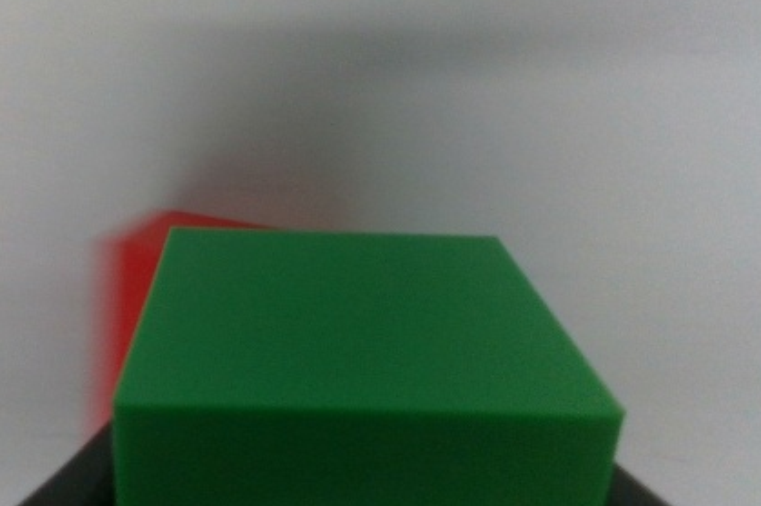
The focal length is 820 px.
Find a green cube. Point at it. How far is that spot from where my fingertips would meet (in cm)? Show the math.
Where the fingertips would meet: pixel (325, 484), depth ≈ 11.9 cm
Green cube: pixel (362, 407), depth ≈ 8.3 cm
Ahead = object depth − fingertip depth = 8.3 − 11.9 = -3.6 cm
Right of the fingertips ≈ 0.1 cm
Down from the fingertips ≈ -1.8 cm
Total distance = √(ahead² + right² + down²) = √((-3.6)² + 0.1² + (-1.8)²) = 4.0 cm
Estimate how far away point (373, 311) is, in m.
0.107
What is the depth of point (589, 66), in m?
0.200
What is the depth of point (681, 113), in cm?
20.0
